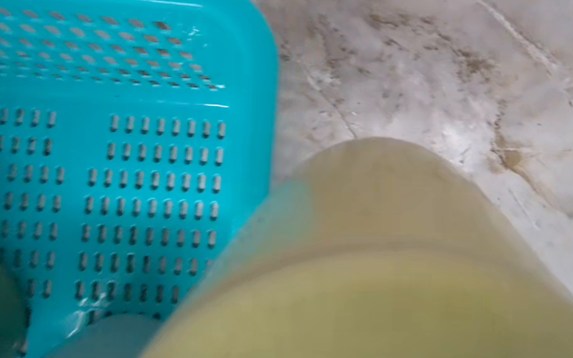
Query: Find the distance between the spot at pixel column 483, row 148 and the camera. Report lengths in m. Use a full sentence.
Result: The z-distance from the camera to the spot at pixel column 483, row 148 is 0.25 metres.
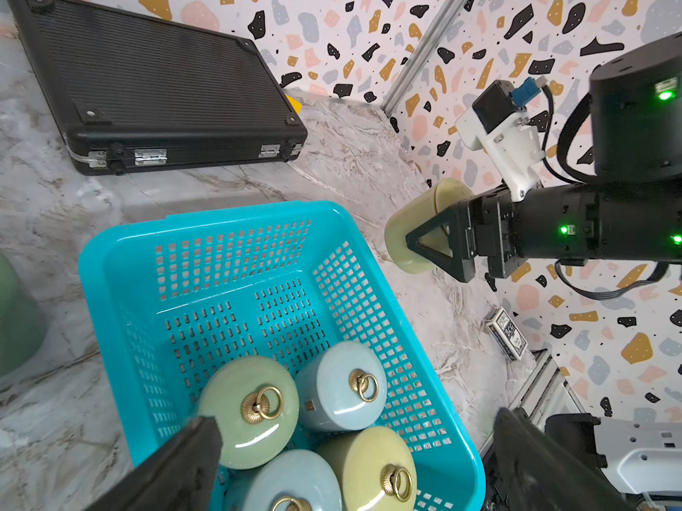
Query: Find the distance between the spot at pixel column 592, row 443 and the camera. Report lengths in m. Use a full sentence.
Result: The z-distance from the camera to the spot at pixel column 592, row 443 is 0.34 metres.
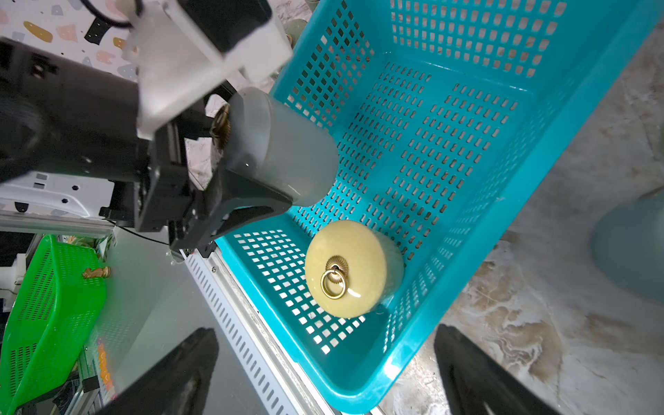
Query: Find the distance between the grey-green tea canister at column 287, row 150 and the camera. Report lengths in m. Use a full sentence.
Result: The z-distance from the camera to the grey-green tea canister at column 287, row 150 is 0.17 metres.
